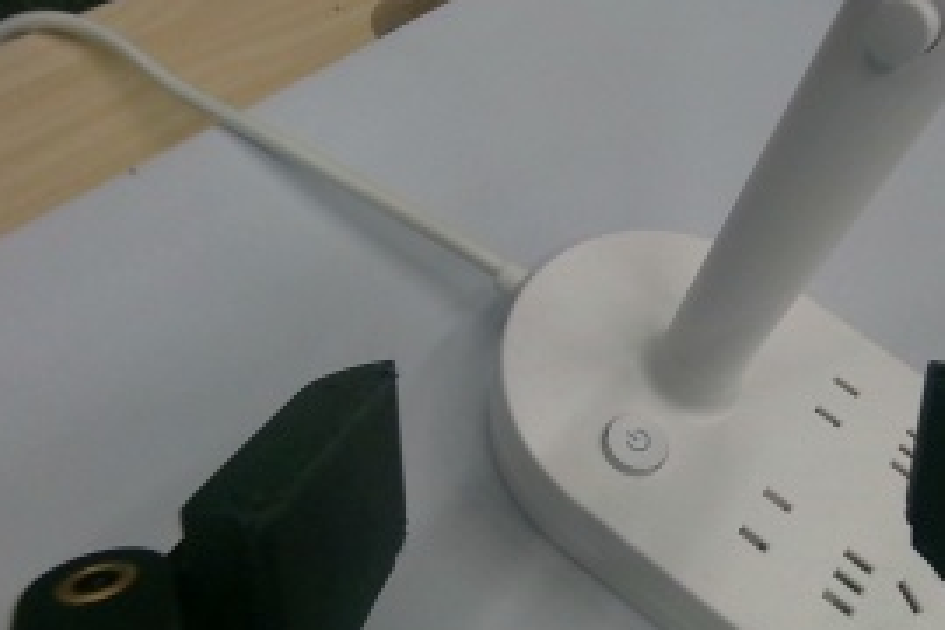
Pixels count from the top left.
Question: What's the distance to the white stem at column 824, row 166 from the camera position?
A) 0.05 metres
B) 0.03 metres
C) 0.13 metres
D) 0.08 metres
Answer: C

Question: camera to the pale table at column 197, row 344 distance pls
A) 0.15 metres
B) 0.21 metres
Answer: B

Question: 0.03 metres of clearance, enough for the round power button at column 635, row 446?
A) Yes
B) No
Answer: A

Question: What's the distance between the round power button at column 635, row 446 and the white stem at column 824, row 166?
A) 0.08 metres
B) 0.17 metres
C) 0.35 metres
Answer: A

